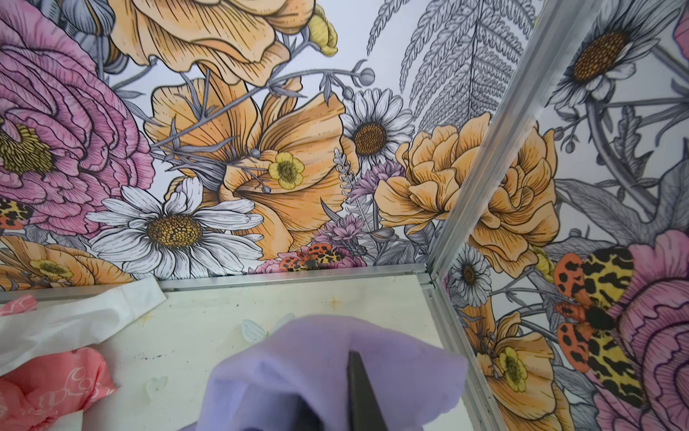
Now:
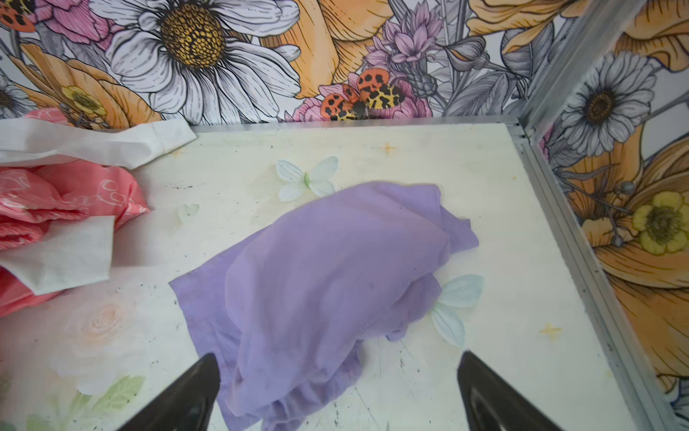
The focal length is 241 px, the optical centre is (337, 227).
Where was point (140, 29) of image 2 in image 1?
[128, 227]
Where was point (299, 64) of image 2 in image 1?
[262, 243]
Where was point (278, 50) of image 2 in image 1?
[245, 236]
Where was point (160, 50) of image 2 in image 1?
[143, 238]
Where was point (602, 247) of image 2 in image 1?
[489, 377]
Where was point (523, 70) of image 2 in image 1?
[421, 241]
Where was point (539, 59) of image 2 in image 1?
[430, 236]
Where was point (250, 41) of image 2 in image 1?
[223, 232]
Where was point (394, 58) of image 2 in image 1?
[334, 238]
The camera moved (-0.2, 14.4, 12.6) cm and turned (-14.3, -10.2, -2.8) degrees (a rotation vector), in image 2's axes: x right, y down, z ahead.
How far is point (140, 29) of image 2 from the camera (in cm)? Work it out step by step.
Match in image 1: (128, 227)
Lens distortion: small, but non-square pixels can throw off triangulation
Depth ≈ 36.2 cm
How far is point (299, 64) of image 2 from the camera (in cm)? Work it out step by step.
Match in image 1: (262, 243)
Lens distortion: small, but non-square pixels can throw off triangulation
Depth ≈ 39.2 cm
